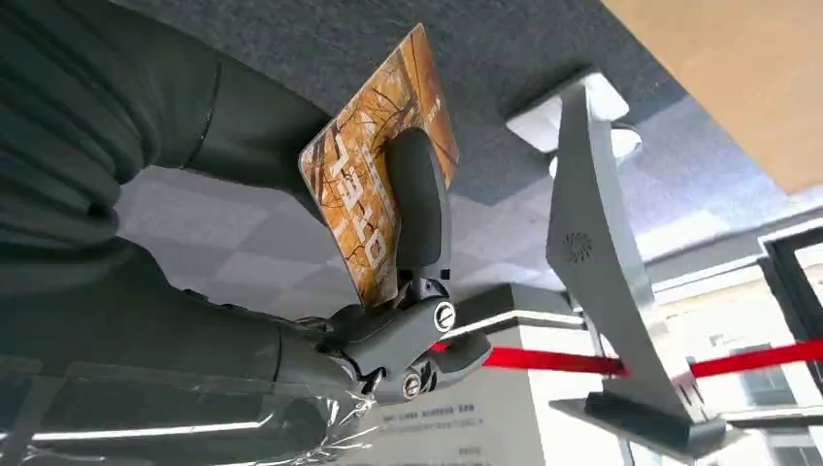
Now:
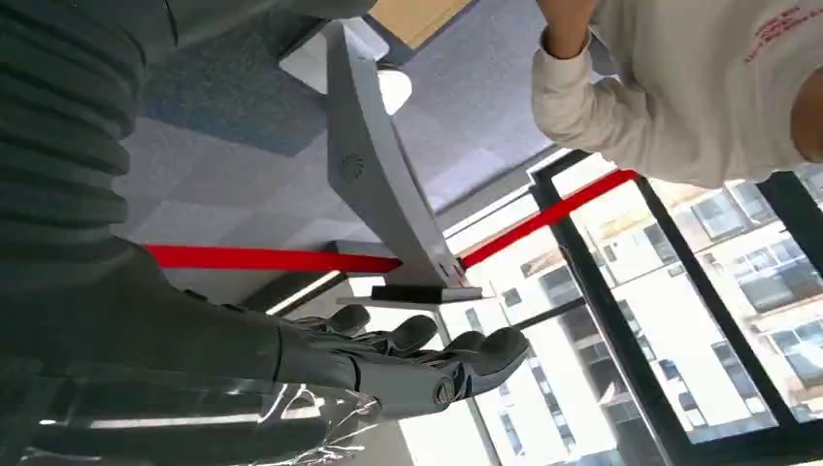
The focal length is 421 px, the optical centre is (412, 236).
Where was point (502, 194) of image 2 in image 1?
[721, 261]
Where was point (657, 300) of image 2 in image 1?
out of view
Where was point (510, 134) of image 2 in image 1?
[749, 197]
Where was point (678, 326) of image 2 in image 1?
out of view
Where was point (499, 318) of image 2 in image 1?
hidden
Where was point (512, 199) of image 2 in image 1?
[734, 268]
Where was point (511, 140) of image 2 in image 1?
[748, 204]
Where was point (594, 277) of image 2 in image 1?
out of view
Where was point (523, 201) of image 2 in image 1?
[747, 272]
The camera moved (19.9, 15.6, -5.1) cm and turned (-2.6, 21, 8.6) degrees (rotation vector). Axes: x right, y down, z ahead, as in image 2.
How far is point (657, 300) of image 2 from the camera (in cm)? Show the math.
Match in image 1: out of view, so can't triangulate
Depth ~ 298.8 cm
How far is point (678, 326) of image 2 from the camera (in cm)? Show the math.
Match in image 1: out of view, so can't triangulate
Depth ~ 288.1 cm
